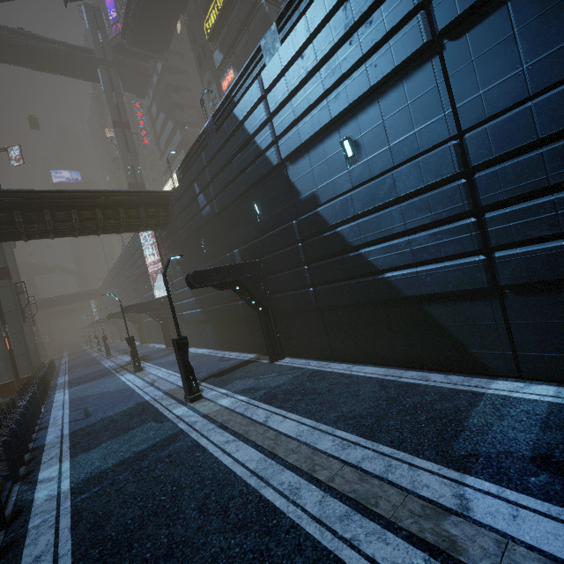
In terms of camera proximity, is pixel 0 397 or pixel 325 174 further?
pixel 0 397

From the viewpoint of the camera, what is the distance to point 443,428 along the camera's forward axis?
5.66 m

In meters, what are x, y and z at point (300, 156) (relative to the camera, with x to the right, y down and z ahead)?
(0.69, -4.77, 10.72)

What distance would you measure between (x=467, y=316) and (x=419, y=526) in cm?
523

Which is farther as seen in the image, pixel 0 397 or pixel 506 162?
pixel 0 397

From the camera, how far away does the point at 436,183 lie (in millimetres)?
7164

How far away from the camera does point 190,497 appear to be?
18.0 ft

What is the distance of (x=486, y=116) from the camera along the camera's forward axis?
6.27m

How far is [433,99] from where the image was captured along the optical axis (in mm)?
7004

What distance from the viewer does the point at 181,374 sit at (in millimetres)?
10781

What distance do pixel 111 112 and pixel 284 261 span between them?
4286cm

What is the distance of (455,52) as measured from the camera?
6488 millimetres

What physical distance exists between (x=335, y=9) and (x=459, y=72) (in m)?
4.52

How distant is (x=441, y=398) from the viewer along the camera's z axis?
266 inches

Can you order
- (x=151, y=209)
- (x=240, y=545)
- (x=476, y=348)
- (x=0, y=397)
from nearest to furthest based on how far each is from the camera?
(x=240, y=545) < (x=476, y=348) < (x=151, y=209) < (x=0, y=397)

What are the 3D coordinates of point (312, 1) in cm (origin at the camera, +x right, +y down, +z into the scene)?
(102, -940, 945)

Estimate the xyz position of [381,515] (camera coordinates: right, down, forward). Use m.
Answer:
(1.44, 3.41, 4.11)

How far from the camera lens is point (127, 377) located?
60.3 ft

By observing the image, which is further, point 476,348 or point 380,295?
point 380,295

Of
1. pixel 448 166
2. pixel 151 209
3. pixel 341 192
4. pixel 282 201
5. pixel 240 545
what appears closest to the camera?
pixel 240 545

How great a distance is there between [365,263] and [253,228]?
6.67 meters

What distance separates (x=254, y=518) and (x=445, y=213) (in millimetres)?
7627

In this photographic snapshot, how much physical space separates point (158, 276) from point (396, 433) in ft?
82.6
